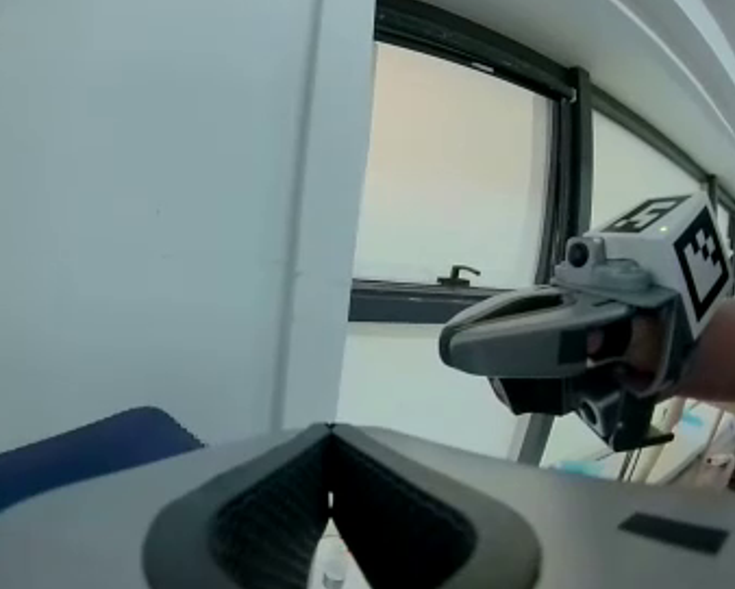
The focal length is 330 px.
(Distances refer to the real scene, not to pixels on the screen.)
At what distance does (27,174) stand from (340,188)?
51.1 cm

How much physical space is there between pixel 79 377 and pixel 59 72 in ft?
1.662

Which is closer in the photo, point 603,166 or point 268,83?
point 268,83

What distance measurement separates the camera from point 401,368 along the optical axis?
3.352ft

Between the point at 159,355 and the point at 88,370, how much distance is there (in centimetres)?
13.2

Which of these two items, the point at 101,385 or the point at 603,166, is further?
the point at 603,166

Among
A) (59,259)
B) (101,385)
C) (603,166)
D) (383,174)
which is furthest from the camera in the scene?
(603,166)

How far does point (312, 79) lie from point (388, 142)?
469mm

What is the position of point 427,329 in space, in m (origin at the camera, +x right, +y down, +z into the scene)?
(0.186, 0.109, 1.025)

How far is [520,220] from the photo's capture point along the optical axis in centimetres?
112.1

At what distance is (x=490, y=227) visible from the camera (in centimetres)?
107.4

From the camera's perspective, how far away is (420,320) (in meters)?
0.953

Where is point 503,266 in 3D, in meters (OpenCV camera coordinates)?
(0.477, -0.093, 1.127)

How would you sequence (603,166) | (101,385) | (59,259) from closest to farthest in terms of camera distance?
(59,259) < (101,385) < (603,166)

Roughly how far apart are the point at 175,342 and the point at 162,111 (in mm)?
366

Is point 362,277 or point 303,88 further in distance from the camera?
point 362,277

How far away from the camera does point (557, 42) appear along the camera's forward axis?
873 millimetres

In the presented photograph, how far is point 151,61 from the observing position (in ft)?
1.213

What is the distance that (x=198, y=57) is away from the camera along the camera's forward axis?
39.5 centimetres

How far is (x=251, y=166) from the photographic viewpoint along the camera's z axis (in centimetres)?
46.0

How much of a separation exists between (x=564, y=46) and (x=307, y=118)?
42.14 inches

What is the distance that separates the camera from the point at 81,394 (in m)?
0.424

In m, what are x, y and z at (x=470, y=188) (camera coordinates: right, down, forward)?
(0.338, -0.338, 1.017)
